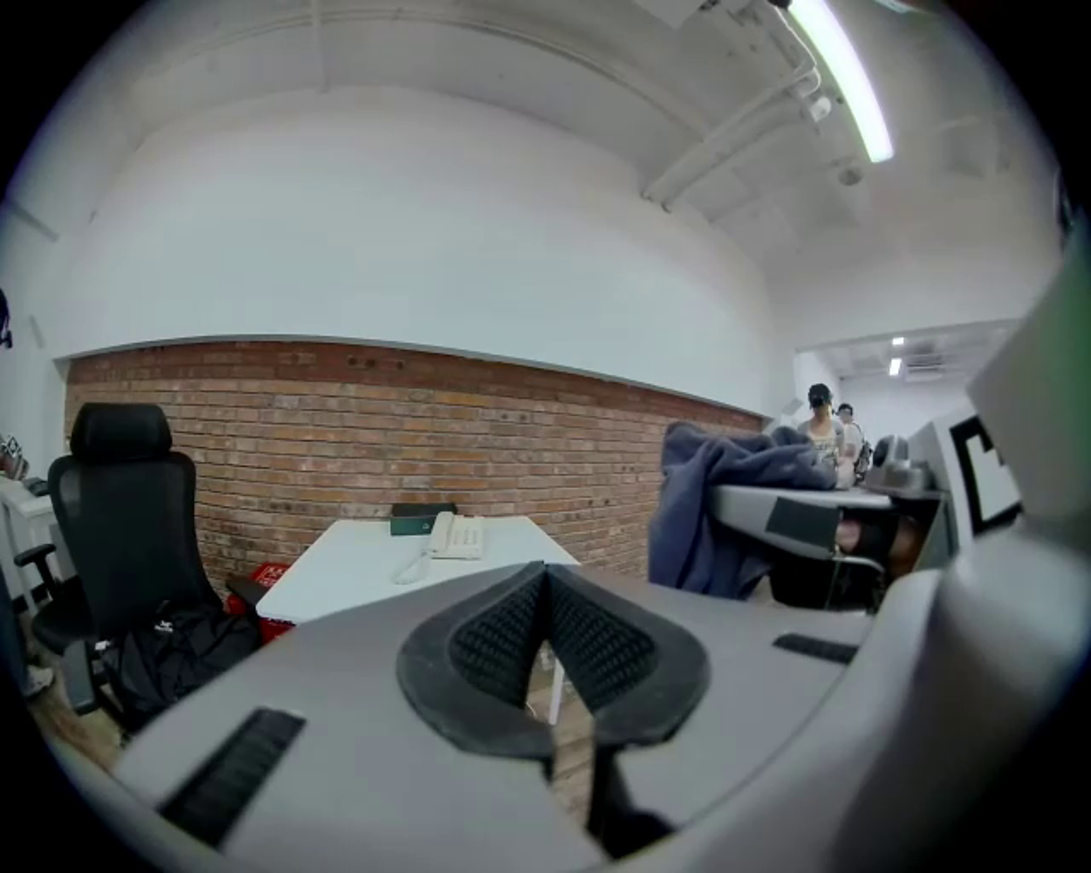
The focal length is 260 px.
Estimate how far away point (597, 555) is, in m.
1.340
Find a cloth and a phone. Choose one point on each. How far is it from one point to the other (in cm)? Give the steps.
Cloth: pixel (694, 553), depth ~ 13.2 cm
Phone: pixel (456, 534), depth ~ 77.0 cm
Gap across the image ~ 44.9 cm
Depth gap = 77.0 - 13.2 = 63.8 cm
Total distance = sqrt(gap across the image**2 + depth gap**2) = sqrt(44.9**2 + 63.8**2) = 78.0 cm
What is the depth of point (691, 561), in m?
0.131
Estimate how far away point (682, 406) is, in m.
1.628
